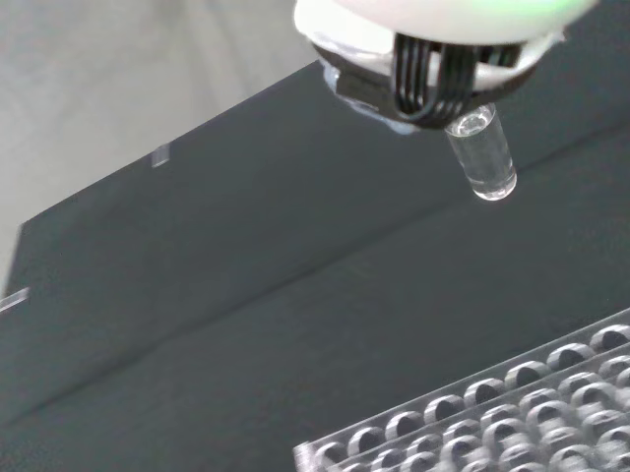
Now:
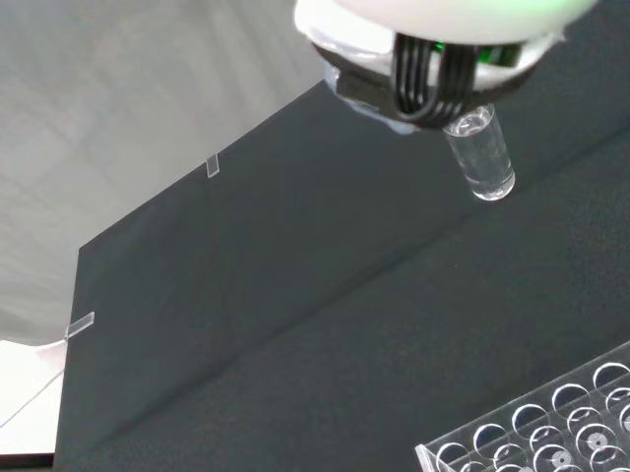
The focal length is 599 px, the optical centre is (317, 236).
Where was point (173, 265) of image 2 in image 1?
[110, 250]
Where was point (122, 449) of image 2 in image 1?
[33, 429]
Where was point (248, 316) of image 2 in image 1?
[174, 306]
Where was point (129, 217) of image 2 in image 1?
[74, 198]
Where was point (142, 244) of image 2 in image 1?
[82, 226]
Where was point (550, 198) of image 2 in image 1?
[472, 214]
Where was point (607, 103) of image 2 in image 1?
[538, 127]
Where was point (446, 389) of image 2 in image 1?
[349, 392]
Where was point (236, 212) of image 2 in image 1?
[178, 202]
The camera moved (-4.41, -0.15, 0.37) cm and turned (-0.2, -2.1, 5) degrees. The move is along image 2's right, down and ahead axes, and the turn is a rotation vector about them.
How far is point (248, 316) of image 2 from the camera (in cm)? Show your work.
Same point in image 1: (174, 306)
Lens distortion: small
With the camera's turn undone = (174, 306) rotated by (0.2, 2.1, -5) degrees = (204, 314)
Disparity in x = 204 − 248 = -44 px
Pixels from centre = 204 − 317 = -113 px
Depth = (focal length × move right − pixels from centre × move ahead) / disparity = (599 × (-4.41) − (-113) × 0.37) / (-44) = (-2641.59 − (-41.81)) / (-44) = -2599.78 / (-44) = 59.1 cm
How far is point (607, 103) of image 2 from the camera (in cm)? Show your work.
Same point in image 1: (538, 127)
Lens distortion: small
With the camera's turn undone = (538, 127) rotated by (0.2, 2.1, -5) degrees = (553, 103)
Disparity in x = 553 − 607 = -54 px
Pixels from centre = 553 − 317 = 236 px
Depth = (focal length × move right − pixels from centre × move ahead) / disparity = (599 × (-4.41) − 236 × 0.37) / (-54) = (-2641.59 − 87.32) / (-54) = -2728.91 / (-54) = 50.5 cm
